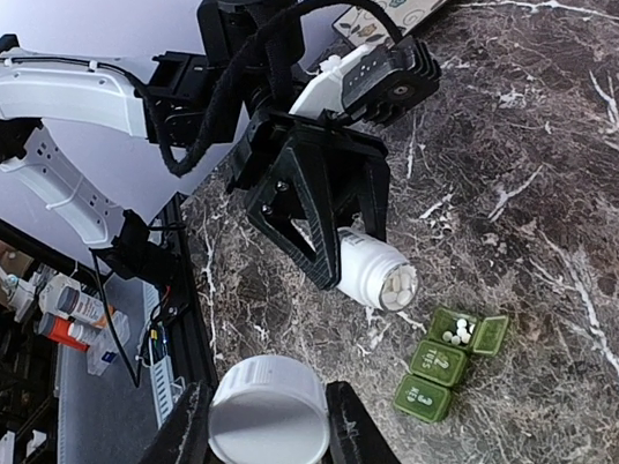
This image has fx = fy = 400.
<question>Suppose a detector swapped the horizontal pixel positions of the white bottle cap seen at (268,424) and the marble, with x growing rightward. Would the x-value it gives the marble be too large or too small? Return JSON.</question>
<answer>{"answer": "too small"}</answer>
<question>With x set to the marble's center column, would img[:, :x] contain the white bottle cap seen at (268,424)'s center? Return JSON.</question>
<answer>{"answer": "yes"}</answer>
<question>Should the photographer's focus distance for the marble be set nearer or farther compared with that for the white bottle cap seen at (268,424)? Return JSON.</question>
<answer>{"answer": "farther"}</answer>
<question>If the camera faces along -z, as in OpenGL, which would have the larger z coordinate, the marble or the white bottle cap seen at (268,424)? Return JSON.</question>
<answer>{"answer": "the white bottle cap"}</answer>
